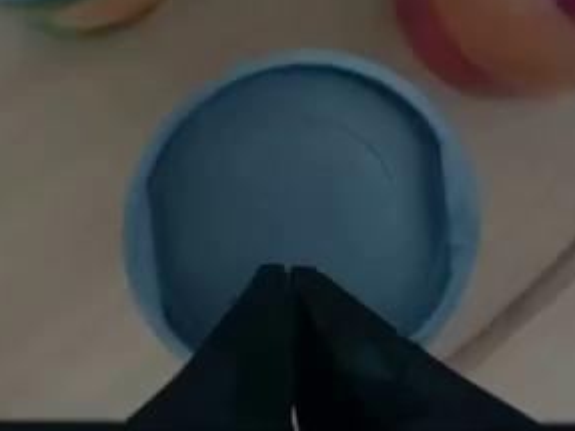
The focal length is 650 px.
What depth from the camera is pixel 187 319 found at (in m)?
0.12

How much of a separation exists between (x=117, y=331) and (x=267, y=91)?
0.09 meters

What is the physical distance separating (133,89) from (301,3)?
50 mm

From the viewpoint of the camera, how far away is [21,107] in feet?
0.55

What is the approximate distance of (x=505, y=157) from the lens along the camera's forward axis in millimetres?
225

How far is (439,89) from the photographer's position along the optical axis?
0.18 meters

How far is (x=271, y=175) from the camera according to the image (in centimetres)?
12.0

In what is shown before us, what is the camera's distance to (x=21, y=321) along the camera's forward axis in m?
0.17

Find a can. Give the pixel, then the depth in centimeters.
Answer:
(295, 205), 12.1 centimeters

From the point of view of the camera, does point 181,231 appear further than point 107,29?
No

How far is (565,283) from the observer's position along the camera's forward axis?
23.3 cm

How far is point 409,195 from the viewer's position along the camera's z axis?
0.401 ft

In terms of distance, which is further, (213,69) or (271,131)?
(213,69)

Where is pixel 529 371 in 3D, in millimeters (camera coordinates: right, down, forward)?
(85, 55, 236)

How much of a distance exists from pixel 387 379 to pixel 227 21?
124 mm

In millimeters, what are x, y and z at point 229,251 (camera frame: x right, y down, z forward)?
(-11, 7, 121)

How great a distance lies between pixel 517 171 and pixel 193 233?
14.4 cm

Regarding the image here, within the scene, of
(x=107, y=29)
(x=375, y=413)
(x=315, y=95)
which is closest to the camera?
(x=375, y=413)
